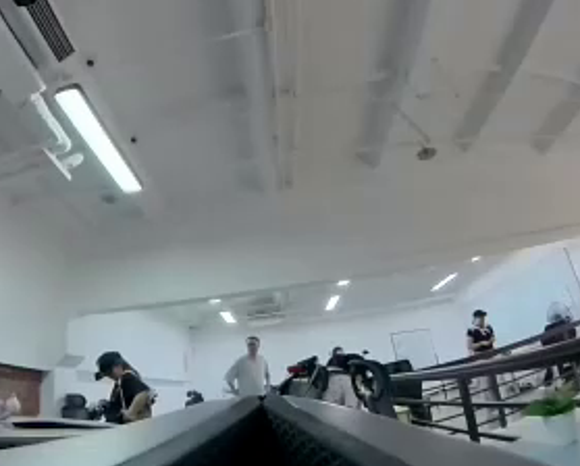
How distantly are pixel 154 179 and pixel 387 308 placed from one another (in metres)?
4.418

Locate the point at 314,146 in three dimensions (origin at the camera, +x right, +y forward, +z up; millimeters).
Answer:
(298, 3615, 1009)

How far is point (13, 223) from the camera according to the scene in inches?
102.89

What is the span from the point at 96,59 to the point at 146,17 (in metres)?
0.543

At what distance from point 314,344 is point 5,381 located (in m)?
4.540

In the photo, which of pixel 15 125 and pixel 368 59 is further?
pixel 368 59

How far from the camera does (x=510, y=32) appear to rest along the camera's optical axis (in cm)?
267.1

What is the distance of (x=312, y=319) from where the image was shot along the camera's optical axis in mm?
5475

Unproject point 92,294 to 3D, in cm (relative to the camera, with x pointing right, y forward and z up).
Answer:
(-240.3, 337.0, -75.2)

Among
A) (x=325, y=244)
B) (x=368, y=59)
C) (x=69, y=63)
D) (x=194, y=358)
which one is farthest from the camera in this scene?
(x=194, y=358)

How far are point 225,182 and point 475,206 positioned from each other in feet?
10.492

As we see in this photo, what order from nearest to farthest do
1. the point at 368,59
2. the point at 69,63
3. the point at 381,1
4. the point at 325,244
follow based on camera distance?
the point at 69,63, the point at 381,1, the point at 368,59, the point at 325,244

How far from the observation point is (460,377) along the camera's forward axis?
5.739 feet

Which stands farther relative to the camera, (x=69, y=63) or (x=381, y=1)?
(x=381, y=1)

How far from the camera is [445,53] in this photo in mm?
2844

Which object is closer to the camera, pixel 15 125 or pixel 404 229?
pixel 15 125

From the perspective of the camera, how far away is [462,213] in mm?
3776

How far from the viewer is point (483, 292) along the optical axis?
530.4cm

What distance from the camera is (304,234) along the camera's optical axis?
3677 mm

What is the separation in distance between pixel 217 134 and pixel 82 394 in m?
3.376

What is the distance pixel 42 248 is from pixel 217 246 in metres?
2.078

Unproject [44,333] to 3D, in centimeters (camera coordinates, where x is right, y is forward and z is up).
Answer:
(-268.9, 278.7, -111.9)

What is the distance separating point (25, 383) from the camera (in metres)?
2.444
